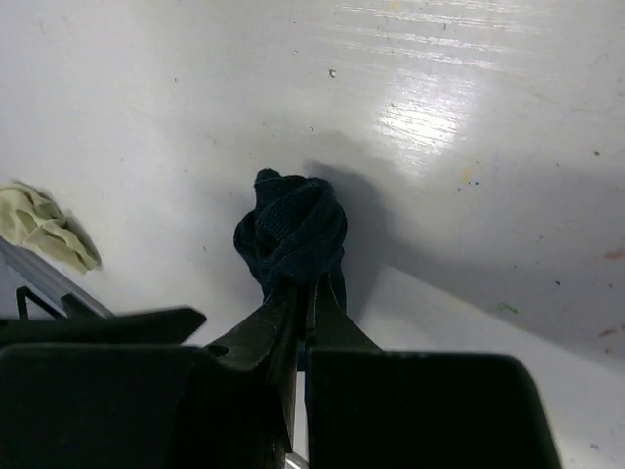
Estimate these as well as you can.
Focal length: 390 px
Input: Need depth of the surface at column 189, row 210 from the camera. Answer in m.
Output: around 0.225 meters
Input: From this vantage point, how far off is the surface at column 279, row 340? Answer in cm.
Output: around 8.3 centimeters
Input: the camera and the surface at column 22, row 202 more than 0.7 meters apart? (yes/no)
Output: no
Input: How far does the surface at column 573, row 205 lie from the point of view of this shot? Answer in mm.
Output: around 109 millimeters
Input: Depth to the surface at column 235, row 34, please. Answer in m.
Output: around 0.149 meters
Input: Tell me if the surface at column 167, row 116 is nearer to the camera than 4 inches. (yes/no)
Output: no
